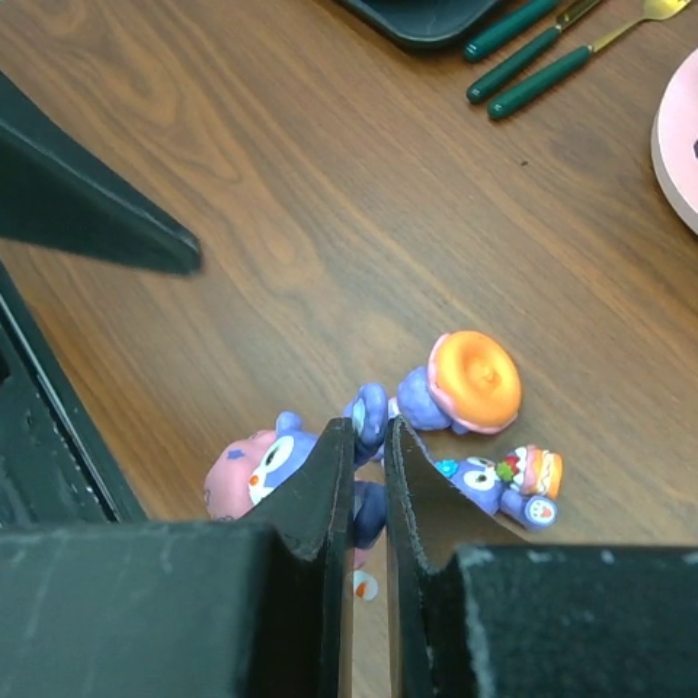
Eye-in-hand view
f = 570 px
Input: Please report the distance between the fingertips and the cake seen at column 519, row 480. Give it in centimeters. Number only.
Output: 17
